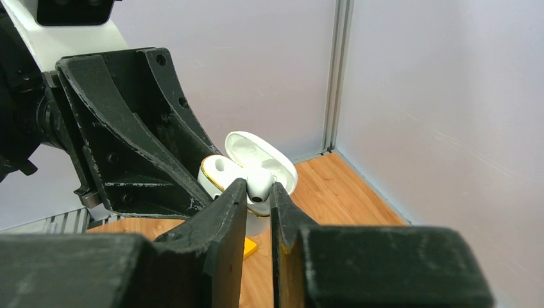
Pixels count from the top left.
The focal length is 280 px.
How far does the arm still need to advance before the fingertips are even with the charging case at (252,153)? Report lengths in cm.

2.3cm

